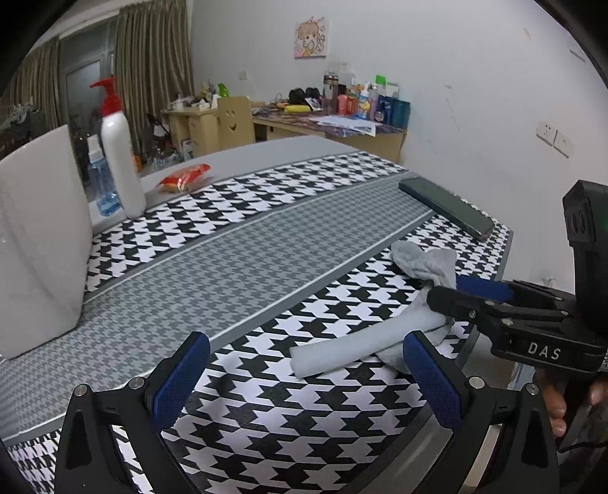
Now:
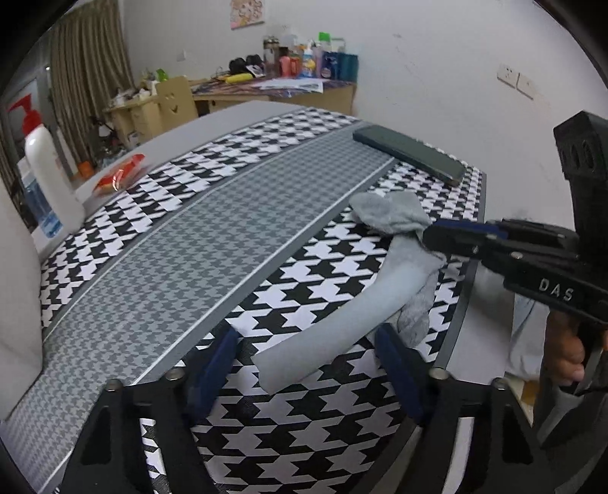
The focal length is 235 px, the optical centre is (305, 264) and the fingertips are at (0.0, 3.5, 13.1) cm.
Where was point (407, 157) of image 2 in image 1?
[443, 211]
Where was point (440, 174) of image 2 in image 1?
[470, 229]
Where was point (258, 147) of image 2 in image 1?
[315, 182]
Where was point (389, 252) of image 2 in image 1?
[417, 290]
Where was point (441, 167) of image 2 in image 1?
[473, 222]
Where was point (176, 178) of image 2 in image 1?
[239, 194]
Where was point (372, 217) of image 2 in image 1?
[402, 260]
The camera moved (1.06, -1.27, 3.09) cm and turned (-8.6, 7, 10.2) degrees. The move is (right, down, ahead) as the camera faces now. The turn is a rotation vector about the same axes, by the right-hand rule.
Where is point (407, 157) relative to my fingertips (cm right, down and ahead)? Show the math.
Same point in image 1: (443, 211)
Lens distortion: too large to triangulate
Estimated depth ≈ 24.4 cm
Right of the camera ≈ 12.4 cm
Down from the camera ≈ -13.0 cm
From the fingertips = (right, down, depth) - fingertips = (12.4, -13.0, 24.4) - (0.0, 3.5, 13.1) = (12.4, -16.5, 11.3) cm
Between the fingers? no
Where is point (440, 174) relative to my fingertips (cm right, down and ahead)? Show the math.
Same point in image 1: (470, 229)
Lens distortion: too large to triangulate
Estimated depth ≈ 22.5 cm
Right of the camera ≈ 15.7 cm
Down from the camera ≈ -10.5 cm
From the fingertips = (right, down, depth) - fingertips = (15.7, -10.5, 22.5) - (0.0, 3.5, 13.1) = (15.7, -14.0, 9.4) cm
Between the fingers? no
